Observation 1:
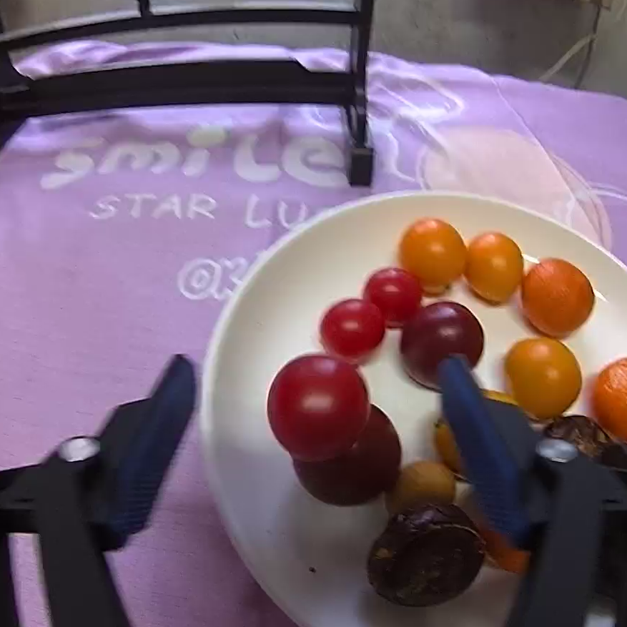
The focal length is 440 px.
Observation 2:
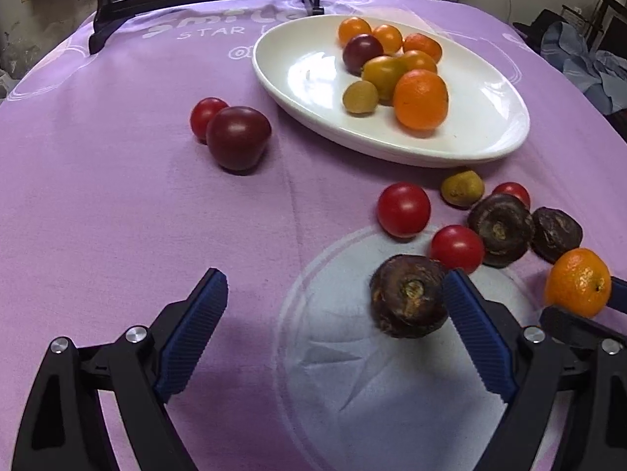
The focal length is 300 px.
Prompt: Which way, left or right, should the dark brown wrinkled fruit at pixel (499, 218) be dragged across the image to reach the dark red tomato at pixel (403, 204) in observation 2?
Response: left

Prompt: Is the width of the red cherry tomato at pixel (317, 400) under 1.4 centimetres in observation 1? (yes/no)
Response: no

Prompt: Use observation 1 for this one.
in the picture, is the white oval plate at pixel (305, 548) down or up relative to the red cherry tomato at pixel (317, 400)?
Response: down

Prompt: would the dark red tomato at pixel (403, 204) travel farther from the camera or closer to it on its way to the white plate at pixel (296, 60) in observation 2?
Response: farther

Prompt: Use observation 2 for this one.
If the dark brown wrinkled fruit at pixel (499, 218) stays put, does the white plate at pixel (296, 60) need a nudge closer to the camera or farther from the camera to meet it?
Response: closer

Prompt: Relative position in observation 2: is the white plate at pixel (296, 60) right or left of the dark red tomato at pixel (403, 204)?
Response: left

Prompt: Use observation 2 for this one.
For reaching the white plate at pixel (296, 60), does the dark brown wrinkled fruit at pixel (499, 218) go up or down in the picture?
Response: up

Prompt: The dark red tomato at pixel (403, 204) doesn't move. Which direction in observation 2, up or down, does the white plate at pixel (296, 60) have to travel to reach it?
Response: down

